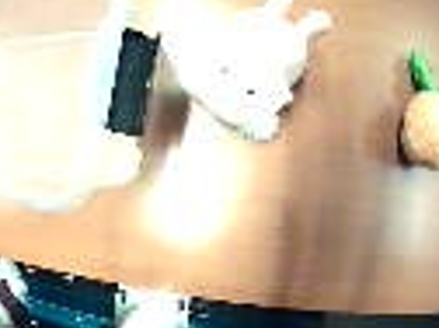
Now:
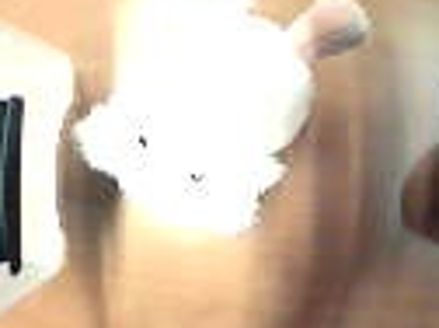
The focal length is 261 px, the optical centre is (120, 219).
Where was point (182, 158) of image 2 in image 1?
[245, 81]
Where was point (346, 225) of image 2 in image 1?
[322, 140]
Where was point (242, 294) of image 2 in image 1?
[259, 184]
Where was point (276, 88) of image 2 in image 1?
[285, 49]
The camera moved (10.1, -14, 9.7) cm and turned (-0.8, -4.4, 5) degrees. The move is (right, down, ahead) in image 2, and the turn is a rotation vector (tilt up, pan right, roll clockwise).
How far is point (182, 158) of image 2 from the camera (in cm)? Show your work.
Match in image 1: (245, 81)
Lens distortion: too large to triangulate
Depth by eye ≈ 14.9 cm
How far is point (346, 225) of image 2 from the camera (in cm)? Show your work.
Match in image 1: (322, 140)
Lens distortion: too large to triangulate
Depth by eye ≈ 17.1 cm
